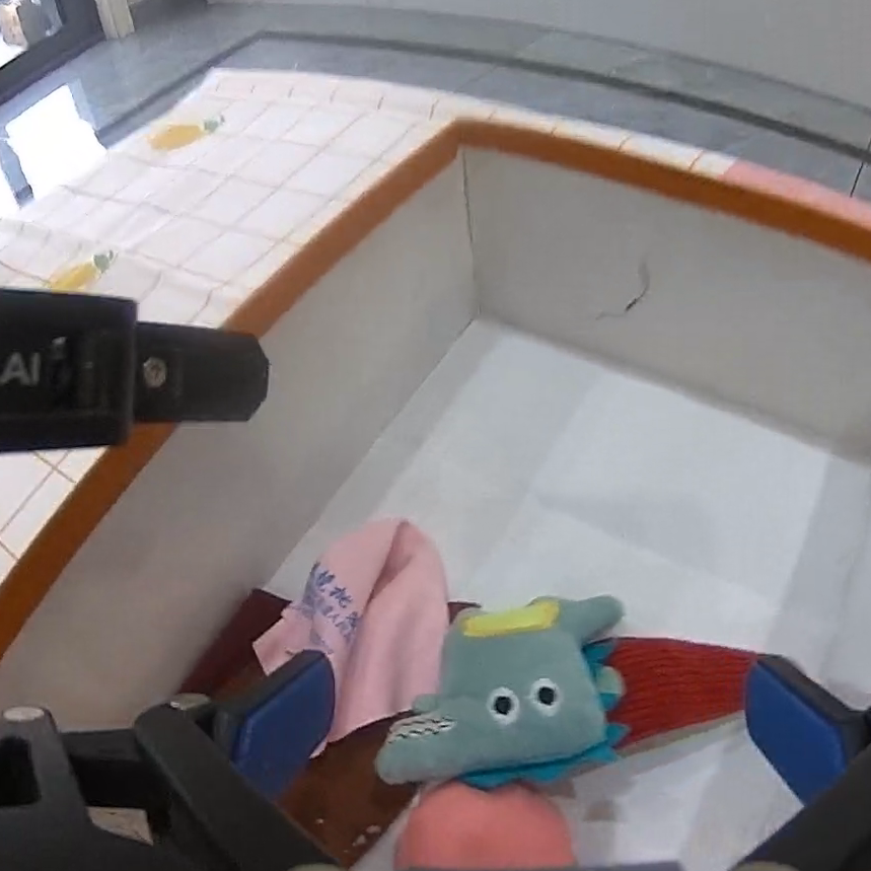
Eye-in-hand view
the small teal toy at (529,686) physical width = 6 centimeters
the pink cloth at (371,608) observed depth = 26 centimeters
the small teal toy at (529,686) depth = 22 centimeters
